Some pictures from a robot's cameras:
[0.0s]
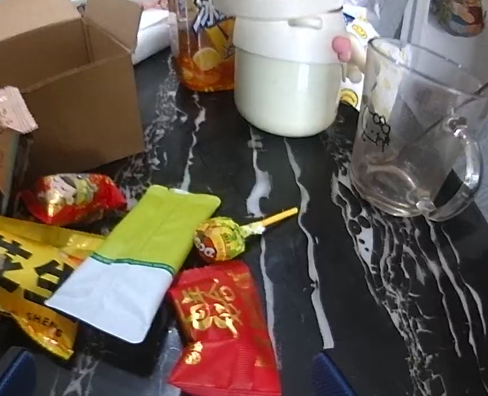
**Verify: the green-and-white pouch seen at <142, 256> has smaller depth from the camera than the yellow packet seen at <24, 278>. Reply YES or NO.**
NO.

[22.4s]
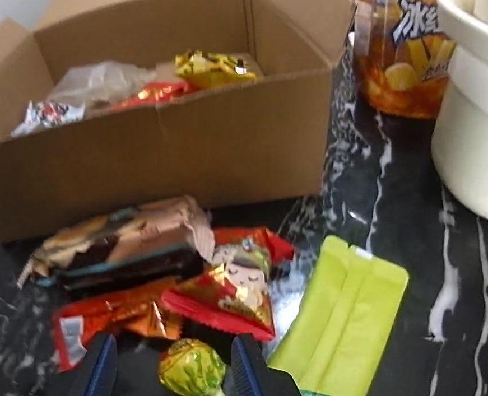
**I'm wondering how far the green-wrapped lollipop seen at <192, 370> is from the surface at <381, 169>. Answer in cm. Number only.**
18.9

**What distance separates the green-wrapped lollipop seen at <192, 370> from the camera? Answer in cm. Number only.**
12.5

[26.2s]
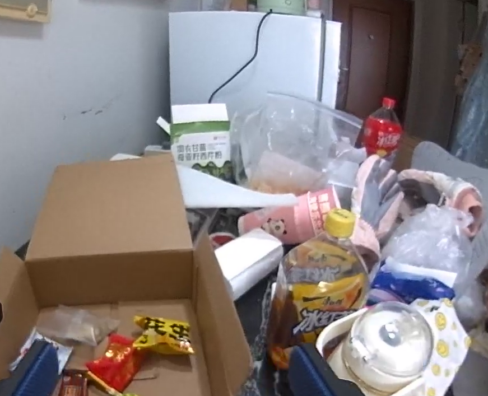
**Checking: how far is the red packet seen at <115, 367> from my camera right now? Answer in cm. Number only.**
32.9

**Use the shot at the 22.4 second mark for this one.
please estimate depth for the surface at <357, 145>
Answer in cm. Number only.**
25.7

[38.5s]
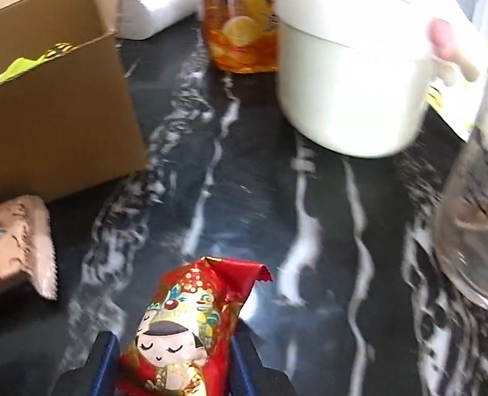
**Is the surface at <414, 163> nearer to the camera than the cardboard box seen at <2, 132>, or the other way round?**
cardboard box seen at <2, 132>

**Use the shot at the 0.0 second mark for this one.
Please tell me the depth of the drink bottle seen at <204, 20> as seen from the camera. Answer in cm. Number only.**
31.3

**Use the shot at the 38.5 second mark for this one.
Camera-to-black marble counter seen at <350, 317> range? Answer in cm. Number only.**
14.2

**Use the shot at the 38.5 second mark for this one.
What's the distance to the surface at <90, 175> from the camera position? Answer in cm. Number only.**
18.6

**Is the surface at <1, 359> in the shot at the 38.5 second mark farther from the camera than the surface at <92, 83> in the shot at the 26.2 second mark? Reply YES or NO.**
NO.

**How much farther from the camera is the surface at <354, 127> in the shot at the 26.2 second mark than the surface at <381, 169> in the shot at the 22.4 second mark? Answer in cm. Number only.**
33.0

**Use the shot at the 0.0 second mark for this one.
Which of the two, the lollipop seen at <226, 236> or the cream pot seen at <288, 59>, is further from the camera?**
cream pot

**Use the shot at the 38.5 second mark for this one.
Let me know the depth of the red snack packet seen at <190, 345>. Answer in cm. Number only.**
9.3

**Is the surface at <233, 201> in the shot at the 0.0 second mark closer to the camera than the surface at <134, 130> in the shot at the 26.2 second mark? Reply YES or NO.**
YES.

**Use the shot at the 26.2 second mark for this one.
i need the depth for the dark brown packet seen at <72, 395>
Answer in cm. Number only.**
29.4

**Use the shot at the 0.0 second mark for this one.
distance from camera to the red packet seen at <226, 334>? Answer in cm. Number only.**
14.0

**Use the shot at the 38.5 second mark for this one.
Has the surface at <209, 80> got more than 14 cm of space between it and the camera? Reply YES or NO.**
YES.

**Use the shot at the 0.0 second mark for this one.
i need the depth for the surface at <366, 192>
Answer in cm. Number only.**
24.3

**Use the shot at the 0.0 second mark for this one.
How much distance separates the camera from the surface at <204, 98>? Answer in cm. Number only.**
36.2

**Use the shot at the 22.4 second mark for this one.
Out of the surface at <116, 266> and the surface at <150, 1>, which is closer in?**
surface at <116, 266>

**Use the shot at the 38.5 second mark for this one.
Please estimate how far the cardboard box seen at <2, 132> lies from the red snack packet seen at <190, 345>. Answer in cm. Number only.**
13.5

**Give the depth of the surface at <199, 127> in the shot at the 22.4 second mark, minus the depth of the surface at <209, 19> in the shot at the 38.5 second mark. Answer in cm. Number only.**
-7.9

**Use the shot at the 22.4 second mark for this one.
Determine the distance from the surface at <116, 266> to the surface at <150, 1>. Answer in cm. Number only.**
29.4

